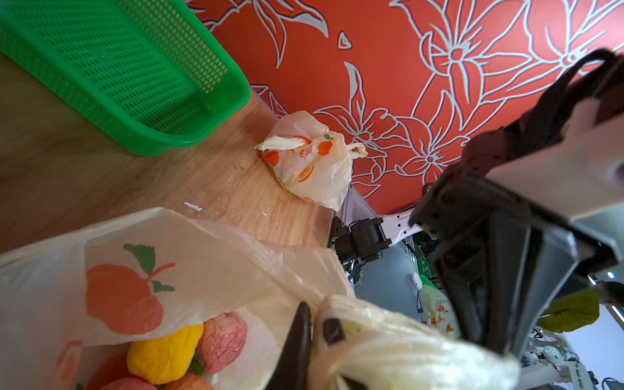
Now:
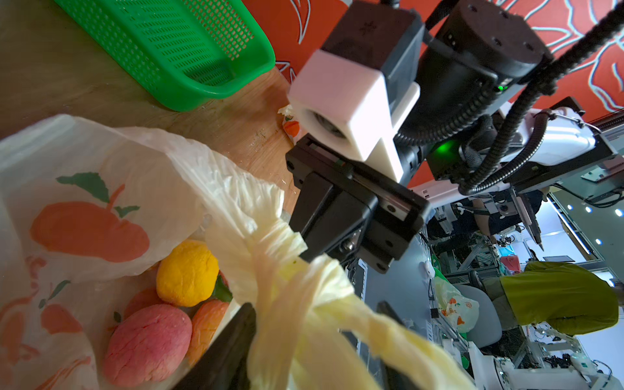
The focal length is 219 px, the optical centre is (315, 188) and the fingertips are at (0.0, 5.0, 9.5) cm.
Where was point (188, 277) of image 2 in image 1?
[164, 357]
